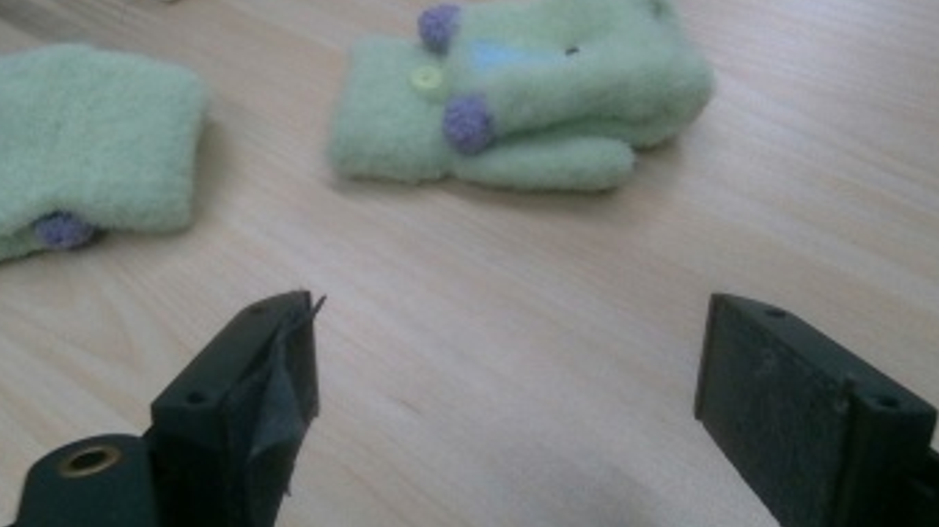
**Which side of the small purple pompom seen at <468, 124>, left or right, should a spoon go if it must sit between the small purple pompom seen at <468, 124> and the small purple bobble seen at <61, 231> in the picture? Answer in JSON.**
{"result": "left"}

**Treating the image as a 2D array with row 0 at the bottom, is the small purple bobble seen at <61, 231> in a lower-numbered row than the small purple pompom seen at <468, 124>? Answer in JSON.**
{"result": "yes"}

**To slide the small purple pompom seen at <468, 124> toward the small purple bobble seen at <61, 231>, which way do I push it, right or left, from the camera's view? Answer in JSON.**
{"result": "left"}

